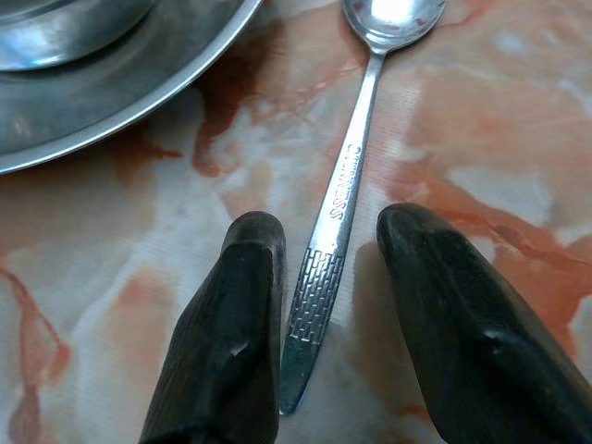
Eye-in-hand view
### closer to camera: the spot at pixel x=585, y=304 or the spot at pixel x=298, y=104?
the spot at pixel x=585, y=304

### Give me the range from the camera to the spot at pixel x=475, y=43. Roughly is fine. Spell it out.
fourteen centimetres

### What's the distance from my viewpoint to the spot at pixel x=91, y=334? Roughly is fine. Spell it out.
eleven centimetres

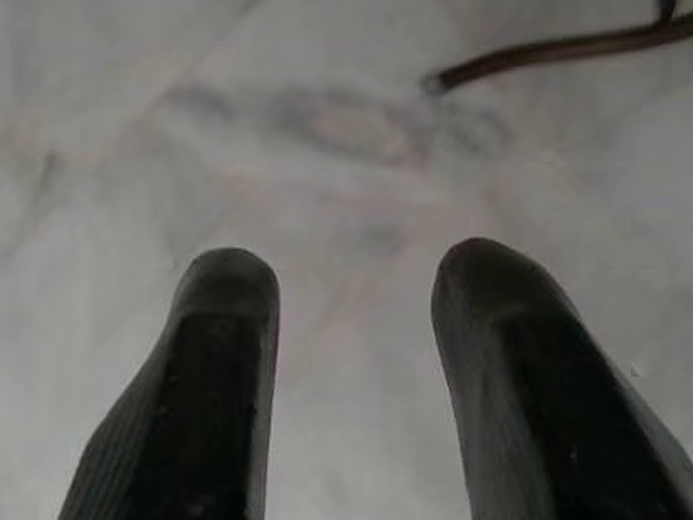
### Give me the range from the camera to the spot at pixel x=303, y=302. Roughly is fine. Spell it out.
sixty-nine centimetres

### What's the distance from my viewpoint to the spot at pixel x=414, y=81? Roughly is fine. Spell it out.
seventy-five centimetres

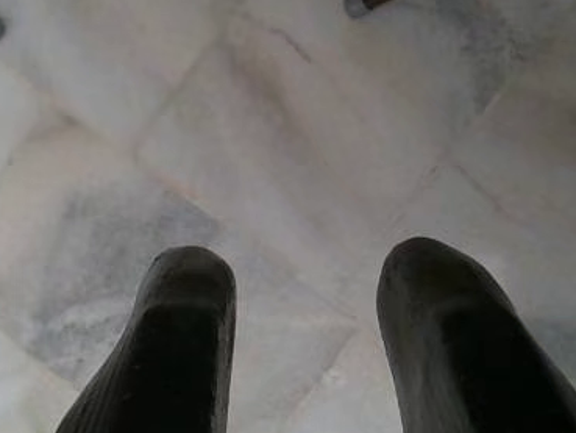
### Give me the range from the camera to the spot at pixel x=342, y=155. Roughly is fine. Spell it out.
sixty-seven centimetres

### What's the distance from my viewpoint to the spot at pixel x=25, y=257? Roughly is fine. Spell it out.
seventy-one centimetres

